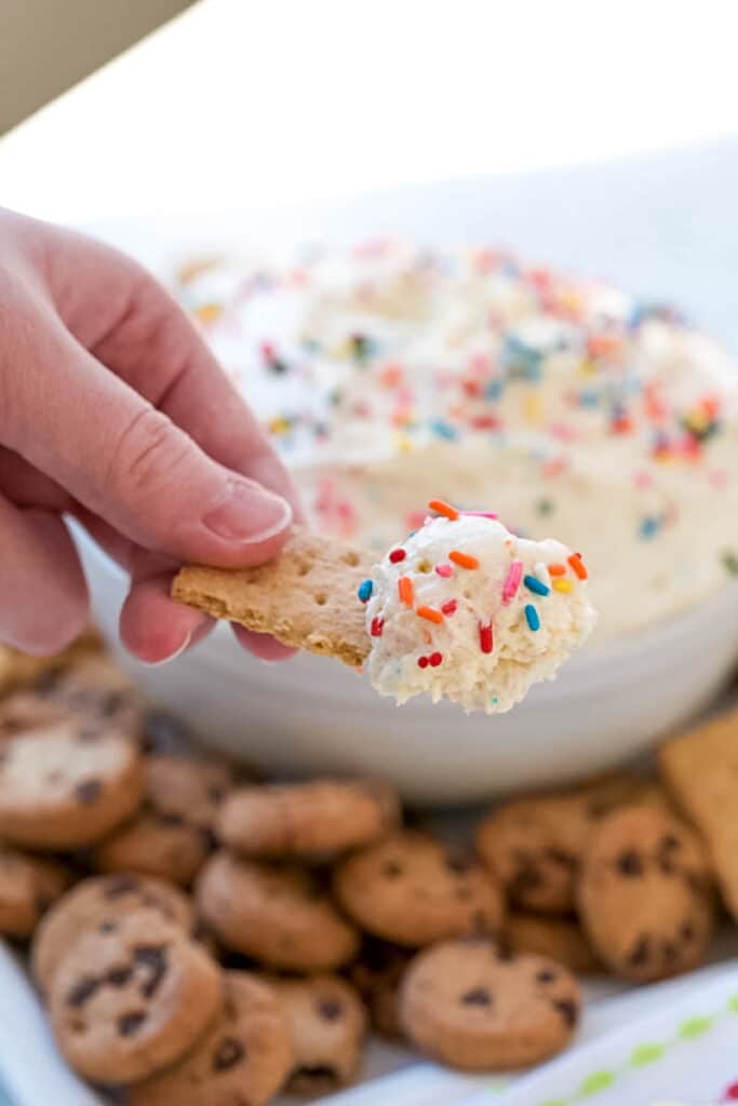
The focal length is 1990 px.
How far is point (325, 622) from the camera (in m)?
0.30
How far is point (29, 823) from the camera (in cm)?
40.7
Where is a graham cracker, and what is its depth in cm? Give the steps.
Location: (291, 595)
Edge pixels: (174, 582), (362, 604)
Size in pixels = sqrt((362 - 174)**2 + (604 - 582)**2) = 189 px
Real size ~ 2.9 cm
Depth = focal length * real size / size in pixels = 1990 * 2.9 / 189 = 30.5 cm
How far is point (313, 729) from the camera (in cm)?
43.1
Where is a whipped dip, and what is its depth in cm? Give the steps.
Location: (472, 611)
Edge pixels: (369, 630), (586, 594)
Size in pixels = sqrt((586 - 369)**2 + (630 - 594)**2) = 220 px
Real size ~ 3.2 cm
Depth = focal length * real size / size in pixels = 1990 * 3.2 / 220 = 28.9 cm
